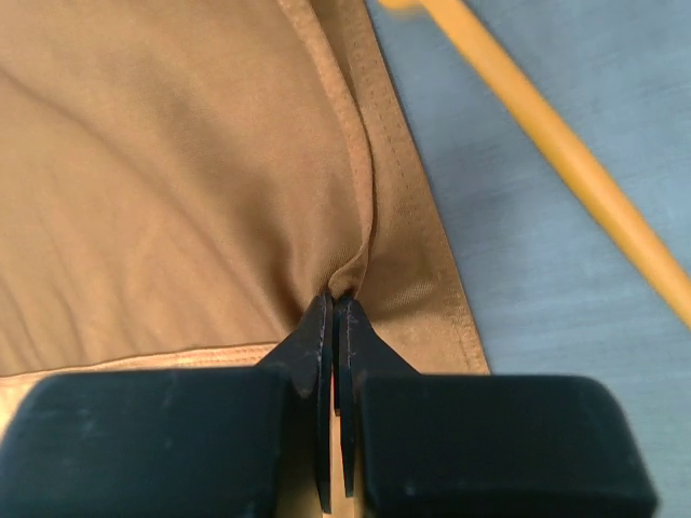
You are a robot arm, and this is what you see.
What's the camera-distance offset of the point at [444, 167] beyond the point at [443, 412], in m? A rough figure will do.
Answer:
0.09 m
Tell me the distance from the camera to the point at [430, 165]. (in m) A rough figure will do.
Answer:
0.12 m
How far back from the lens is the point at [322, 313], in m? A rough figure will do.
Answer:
0.12 m
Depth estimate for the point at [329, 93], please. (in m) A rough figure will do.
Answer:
0.12 m
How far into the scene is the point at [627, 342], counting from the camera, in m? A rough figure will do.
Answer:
0.12 m
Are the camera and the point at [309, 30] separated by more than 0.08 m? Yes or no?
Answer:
Yes
